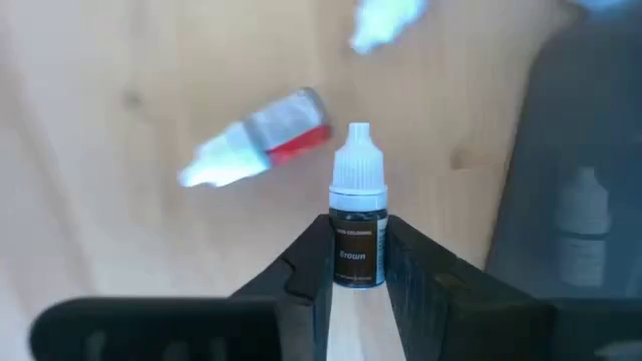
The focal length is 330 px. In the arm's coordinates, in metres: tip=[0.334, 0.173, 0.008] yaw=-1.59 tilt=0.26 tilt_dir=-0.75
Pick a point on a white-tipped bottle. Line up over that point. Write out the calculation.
White-tipped bottle: pixel (357, 189)
Where the gripper would land: (352, 235)
Error right in the picture ~ -0.001 m
Error up in the picture ~ 0.018 m
Picture right, in the arm's axes = (cos(yaw), sin(yaw)) = (cos(-1.59), sin(-1.59)) = (-0.019, -1.000)
Picture up, in the arm's axes = (-sin(yaw), cos(yaw)) = (1.000, -0.019)
Move = error right * picture right + error up * picture up = -0.001 * (-0.019, -1.000) + 0.018 * (1.000, -0.019) = (0.018, 0.001) m
Goal = tip + move = (0.334, 0.173) + (0.018, 0.001) = (0.352, 0.174) m
Distance to move = sqrt(0.018**2 + 0.001**2) = 0.018 m
Already lined up (within 0.02 m)? 0.018 < 0.02, so yes
